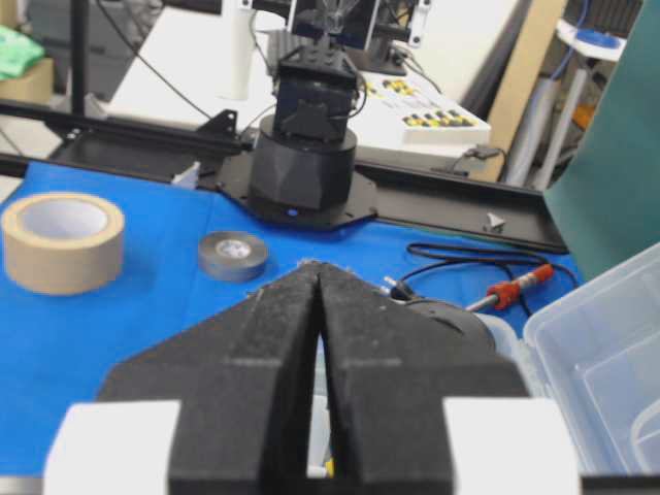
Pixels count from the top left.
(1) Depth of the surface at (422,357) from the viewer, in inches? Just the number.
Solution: 3.6
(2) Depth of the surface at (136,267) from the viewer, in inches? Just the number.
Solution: 27.5
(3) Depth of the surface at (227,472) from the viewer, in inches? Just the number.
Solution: 3.0
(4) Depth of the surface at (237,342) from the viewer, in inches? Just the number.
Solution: 3.9
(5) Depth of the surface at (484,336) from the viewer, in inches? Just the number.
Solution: 18.2
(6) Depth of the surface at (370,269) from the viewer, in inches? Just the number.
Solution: 29.2
